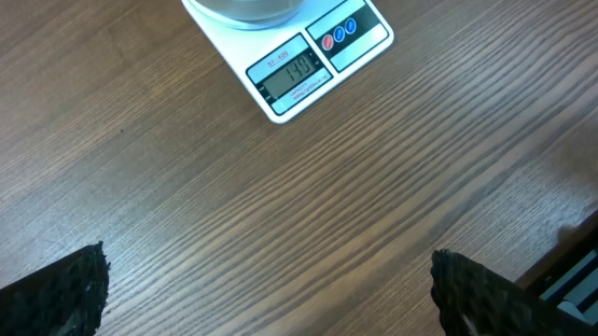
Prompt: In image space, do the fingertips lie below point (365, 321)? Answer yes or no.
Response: No.

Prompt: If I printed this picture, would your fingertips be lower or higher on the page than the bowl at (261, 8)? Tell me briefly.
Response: The fingertips are lower in the picture.

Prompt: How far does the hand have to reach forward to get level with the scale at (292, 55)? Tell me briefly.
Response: 267 mm along the approach axis.

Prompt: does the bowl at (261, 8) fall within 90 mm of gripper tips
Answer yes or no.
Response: No

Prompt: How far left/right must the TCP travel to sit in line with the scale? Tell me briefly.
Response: From here, 13 mm right.

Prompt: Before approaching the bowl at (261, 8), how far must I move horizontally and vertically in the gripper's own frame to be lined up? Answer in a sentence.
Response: Go 13 mm left and 47 mm up.

